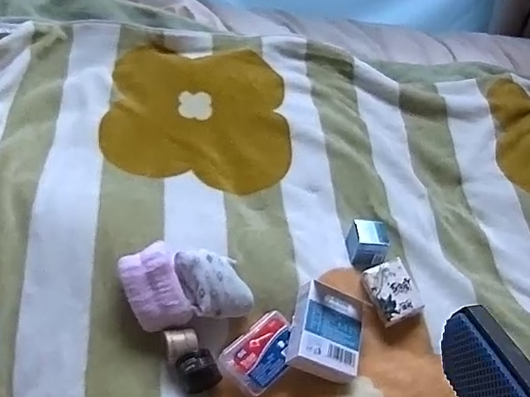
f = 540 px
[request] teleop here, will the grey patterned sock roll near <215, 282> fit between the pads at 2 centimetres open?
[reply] nope
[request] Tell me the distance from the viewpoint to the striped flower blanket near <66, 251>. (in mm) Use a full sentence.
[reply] The striped flower blanket near <66, 251> lies at roughly 519 millimetres from the camera.
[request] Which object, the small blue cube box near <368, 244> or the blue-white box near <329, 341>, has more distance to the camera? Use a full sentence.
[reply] Between the small blue cube box near <368, 244> and the blue-white box near <329, 341>, the more distant from the lens is the small blue cube box.
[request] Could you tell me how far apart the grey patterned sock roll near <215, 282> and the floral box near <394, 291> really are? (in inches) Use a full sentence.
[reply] The segment joining the grey patterned sock roll near <215, 282> and the floral box near <394, 291> has a length of 7.4 inches.
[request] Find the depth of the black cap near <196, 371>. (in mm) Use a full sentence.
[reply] Seen from the camera, the black cap near <196, 371> lies at a depth of 462 millimetres.
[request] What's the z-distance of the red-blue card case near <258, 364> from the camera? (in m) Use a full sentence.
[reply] The depth of the red-blue card case near <258, 364> is 0.467 metres.
